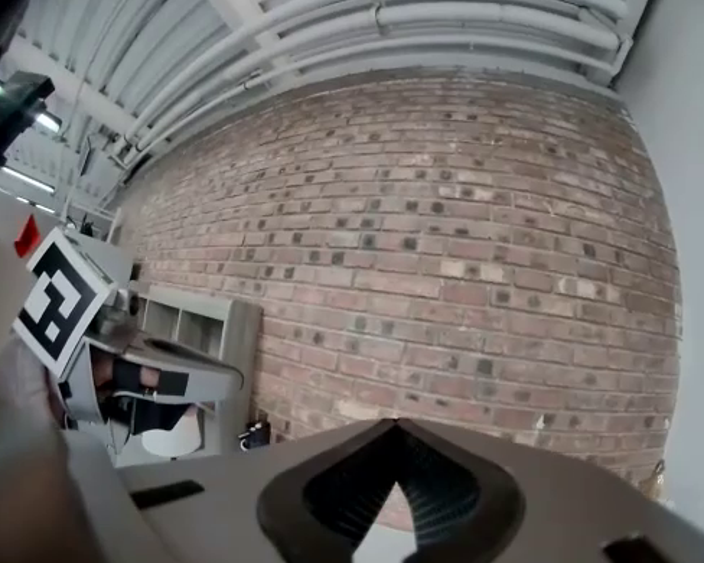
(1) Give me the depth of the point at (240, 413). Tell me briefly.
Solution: Depth: 23.0 inches.
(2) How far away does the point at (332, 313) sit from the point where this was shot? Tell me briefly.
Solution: 24.1 inches.
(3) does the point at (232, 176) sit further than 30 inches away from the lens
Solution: yes
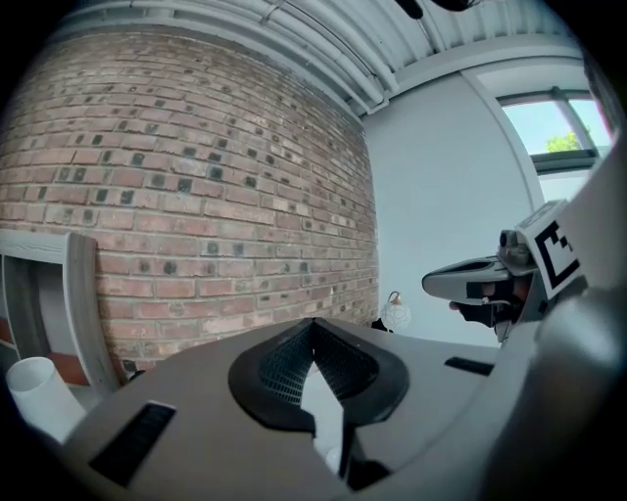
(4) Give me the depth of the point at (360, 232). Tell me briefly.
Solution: Depth: 35.3 inches.
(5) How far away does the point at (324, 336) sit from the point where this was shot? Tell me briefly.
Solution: 3.4 inches.
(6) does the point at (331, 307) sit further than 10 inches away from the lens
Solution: yes
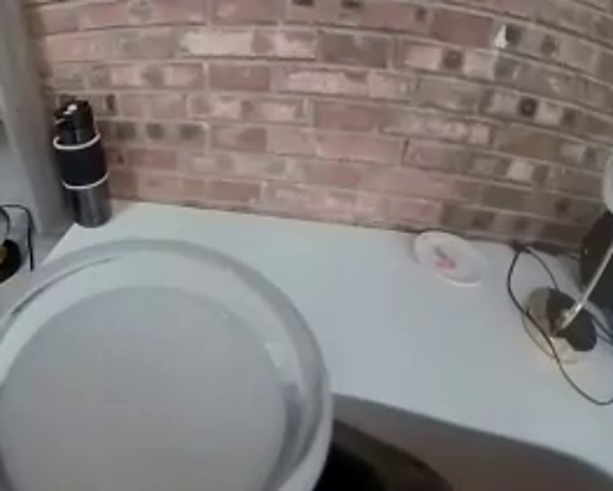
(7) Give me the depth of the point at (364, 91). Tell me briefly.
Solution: Depth: 23.9 inches.
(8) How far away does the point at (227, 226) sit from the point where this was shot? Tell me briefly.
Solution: 27.6 inches.
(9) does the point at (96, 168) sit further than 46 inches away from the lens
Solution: no
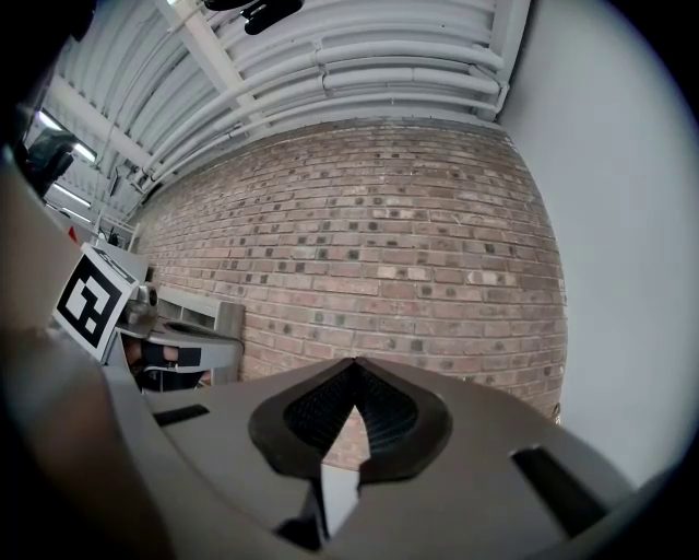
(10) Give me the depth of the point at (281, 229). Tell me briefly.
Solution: Depth: 26.4 inches.
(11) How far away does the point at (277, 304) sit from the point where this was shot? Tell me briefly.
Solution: 23.3 inches.
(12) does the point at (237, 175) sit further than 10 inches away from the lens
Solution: yes
